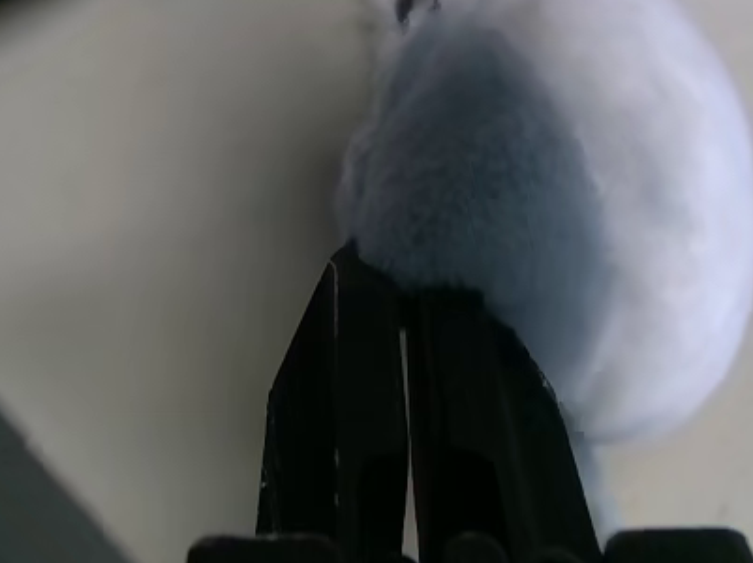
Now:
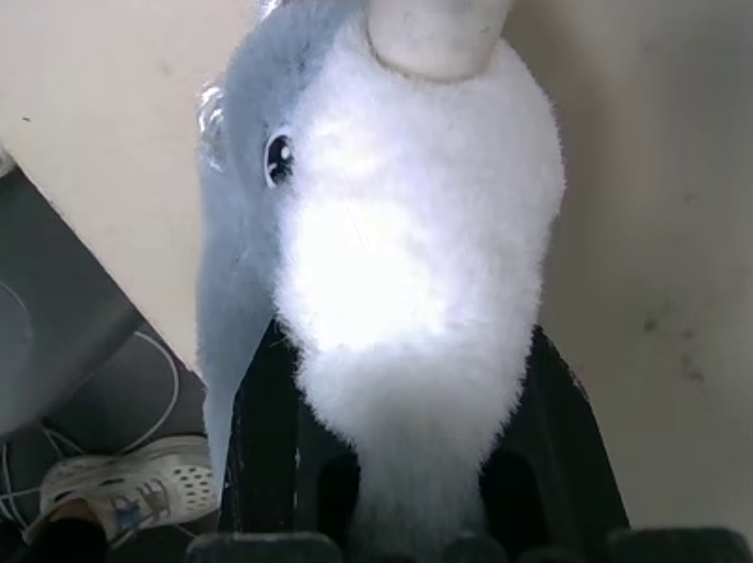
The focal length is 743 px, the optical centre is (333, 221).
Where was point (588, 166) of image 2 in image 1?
hidden
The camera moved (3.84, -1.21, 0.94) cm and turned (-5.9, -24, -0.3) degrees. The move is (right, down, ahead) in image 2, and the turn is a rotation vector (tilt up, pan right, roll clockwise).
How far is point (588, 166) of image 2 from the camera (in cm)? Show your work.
In image 1: hidden, so can't triangulate
Depth by eye ≈ 12.9 cm
